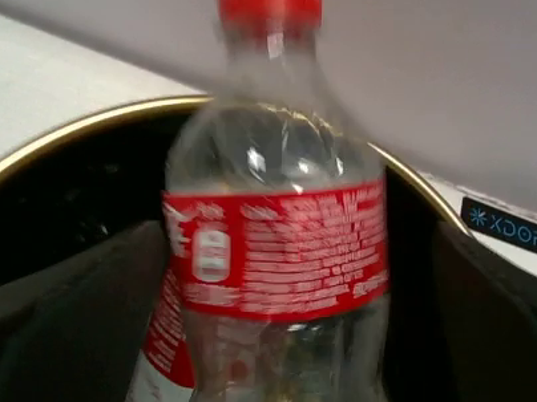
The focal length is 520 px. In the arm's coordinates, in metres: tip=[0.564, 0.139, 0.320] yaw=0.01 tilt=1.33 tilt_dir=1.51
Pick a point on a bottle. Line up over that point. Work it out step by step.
Bottle: at (273, 204)
Spot straight below the gripper: (297, 234)
Gap right in the image: about -0.010 m
Gap up in the image: about 0.003 m
Image right, in the arm's axes = (cos(yaw), sin(yaw)) = (cos(0.01), sin(0.01)) = (1.000, 0.010)
Image up, in the arm's axes = (-sin(yaw), cos(yaw)) = (-0.010, 1.000)
Move = gap right * image right + gap up * image up = -0.010 * (1.000, 0.010) + 0.003 * (-0.010, 1.000) = (-0.010, 0.003) m
Target = tip + move = (0.564, 0.139) + (-0.010, 0.003) = (0.554, 0.142) m
Length of the move = sqrt((-0.010)^2 + 0.003^2) = 0.010 m
Lined up before the move (within 0.02 m)? 0.010 < 0.02, so yes
